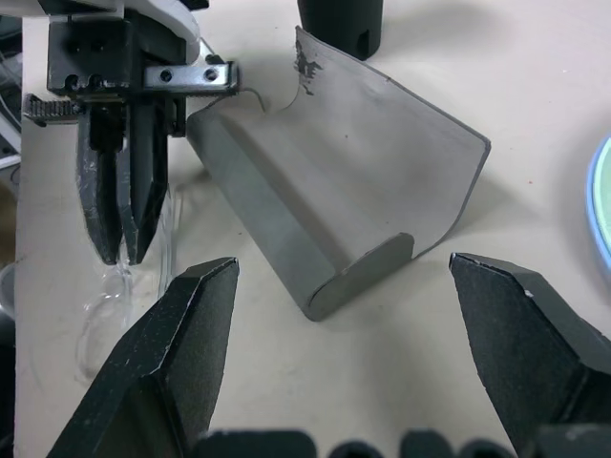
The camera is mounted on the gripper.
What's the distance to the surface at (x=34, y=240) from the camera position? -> 8.7 inches.
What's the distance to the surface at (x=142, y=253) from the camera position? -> 6.9 inches.
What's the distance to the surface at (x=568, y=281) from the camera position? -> 6.3 inches.
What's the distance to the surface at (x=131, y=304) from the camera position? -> 7.3 inches.
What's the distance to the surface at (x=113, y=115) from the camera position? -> 6.8 inches.
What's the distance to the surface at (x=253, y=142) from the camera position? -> 8.2 inches.
